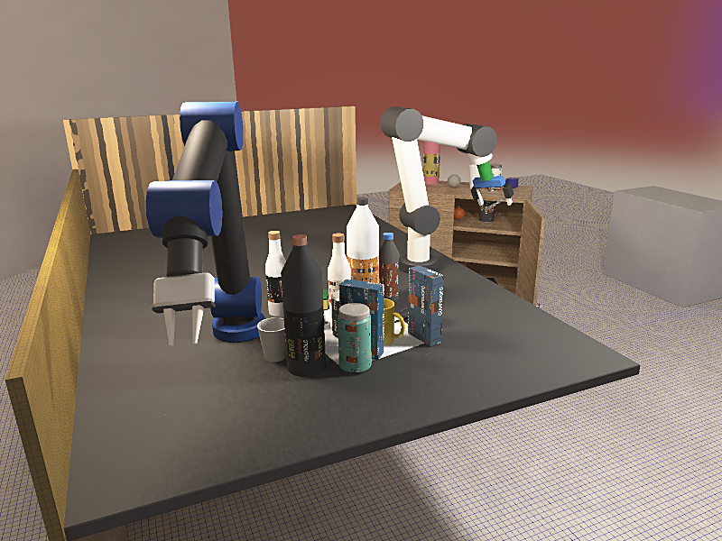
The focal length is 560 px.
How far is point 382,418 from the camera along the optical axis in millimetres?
1089

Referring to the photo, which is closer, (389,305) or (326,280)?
(389,305)

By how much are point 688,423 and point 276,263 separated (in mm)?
1875

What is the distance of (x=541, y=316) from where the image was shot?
1.508 m

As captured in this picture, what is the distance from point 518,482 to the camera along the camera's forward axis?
198.5 centimetres

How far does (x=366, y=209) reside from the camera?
1475 millimetres

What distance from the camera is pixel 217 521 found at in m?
1.836

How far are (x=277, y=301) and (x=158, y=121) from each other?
1.175m

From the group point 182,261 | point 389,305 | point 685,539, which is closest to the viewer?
point 182,261

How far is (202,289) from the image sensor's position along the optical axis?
964 millimetres

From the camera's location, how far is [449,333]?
56.15 inches

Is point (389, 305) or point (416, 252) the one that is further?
point (416, 252)

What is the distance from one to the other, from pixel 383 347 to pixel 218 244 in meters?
0.454

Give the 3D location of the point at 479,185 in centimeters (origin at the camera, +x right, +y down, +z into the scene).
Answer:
(40.1, -28.8, 188.9)

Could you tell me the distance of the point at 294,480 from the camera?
201.3 cm

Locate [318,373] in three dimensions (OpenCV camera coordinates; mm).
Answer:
(-96, 230, 1247)

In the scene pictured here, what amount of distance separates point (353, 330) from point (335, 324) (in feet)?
0.637

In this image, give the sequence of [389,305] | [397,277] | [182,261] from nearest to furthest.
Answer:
[182,261], [389,305], [397,277]

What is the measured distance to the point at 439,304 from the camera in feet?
4.360

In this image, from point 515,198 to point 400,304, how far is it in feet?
4.015

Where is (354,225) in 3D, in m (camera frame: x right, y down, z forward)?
(-0.018, -0.118, 1.472)

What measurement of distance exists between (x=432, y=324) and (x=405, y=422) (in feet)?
1.045

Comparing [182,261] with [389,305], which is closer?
[182,261]
